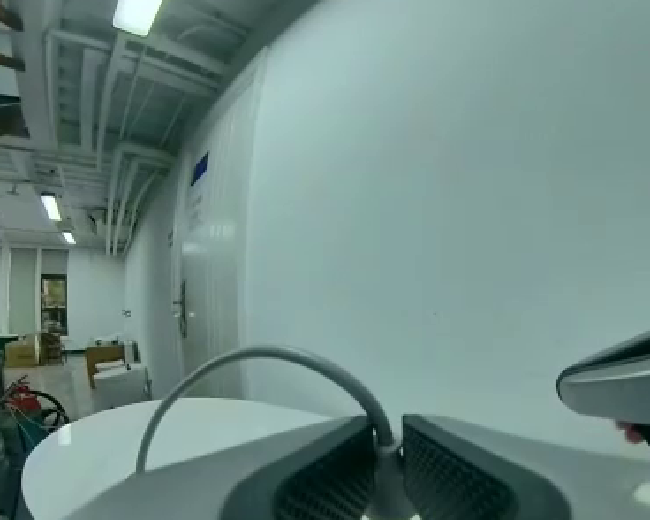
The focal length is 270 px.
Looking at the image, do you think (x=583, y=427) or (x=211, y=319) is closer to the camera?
(x=583, y=427)

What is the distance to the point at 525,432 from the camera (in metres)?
0.276

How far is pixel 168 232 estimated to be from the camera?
6.374 feet

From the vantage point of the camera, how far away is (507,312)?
32.5 centimetres

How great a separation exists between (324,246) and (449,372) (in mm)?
387

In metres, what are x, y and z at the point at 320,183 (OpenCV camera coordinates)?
(-0.014, -0.189, 0.659)

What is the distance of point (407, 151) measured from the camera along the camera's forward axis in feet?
1.577

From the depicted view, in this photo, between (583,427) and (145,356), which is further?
(145,356)

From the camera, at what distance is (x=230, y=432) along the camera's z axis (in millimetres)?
500

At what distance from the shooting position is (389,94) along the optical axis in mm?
526

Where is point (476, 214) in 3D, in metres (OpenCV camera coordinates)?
(0.233, -0.075, 0.374)

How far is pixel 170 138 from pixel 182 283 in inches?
51.64

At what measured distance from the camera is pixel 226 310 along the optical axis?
103.0 cm

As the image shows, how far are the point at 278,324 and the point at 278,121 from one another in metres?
0.645

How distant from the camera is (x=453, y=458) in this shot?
0.199 feet

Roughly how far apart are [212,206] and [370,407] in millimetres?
1300

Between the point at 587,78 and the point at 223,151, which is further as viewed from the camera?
the point at 223,151
